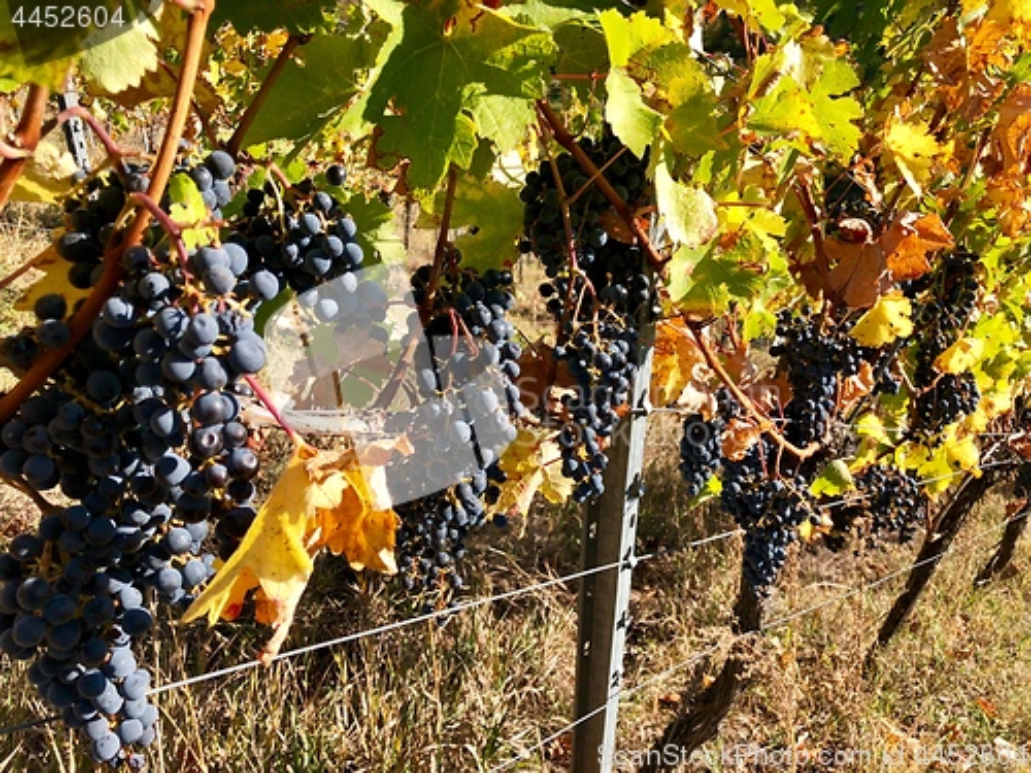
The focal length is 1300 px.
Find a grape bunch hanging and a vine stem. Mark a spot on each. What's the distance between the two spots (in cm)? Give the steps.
Grape bunch hanging: pixel (592, 295), depth ~ 89.1 cm
Vine stem: pixel (427, 297), depth ~ 83.9 cm
Gap across the image ~ 11.0 cm
Depth gap = 89.1 - 83.9 = 5.2 cm
Total distance = sqrt(gap across the image**2 + depth gap**2) = sqrt(11.0**2 + 5.2**2) = 12.2 cm
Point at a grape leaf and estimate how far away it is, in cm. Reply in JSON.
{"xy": [302, 534], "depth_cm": 69.8}
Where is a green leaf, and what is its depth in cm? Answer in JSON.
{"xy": [314, 87], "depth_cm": 78.8}
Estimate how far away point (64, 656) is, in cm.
67.4
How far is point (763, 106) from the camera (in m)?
0.88
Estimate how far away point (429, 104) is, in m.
0.74
